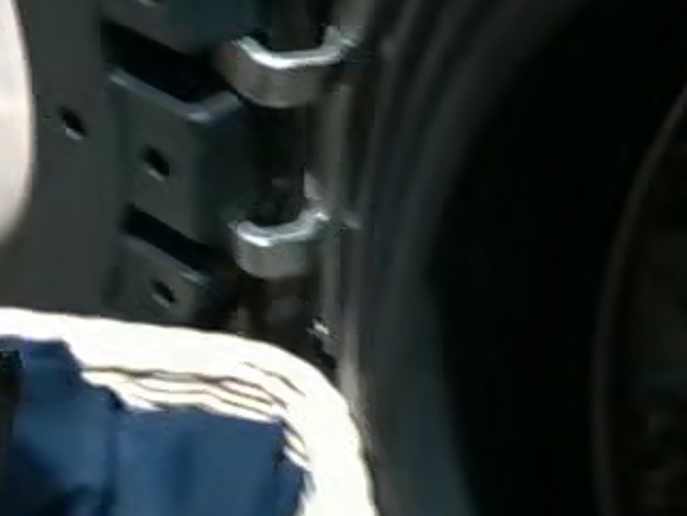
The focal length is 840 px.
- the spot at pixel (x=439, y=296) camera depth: 21.8 centimetres.
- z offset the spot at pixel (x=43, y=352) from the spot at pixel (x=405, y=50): 6.0 centimetres.
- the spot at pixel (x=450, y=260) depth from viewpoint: 21.0 centimetres.
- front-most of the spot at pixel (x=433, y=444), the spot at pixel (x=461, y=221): The spot at pixel (x=461, y=221).
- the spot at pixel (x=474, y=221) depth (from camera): 20.3 centimetres.
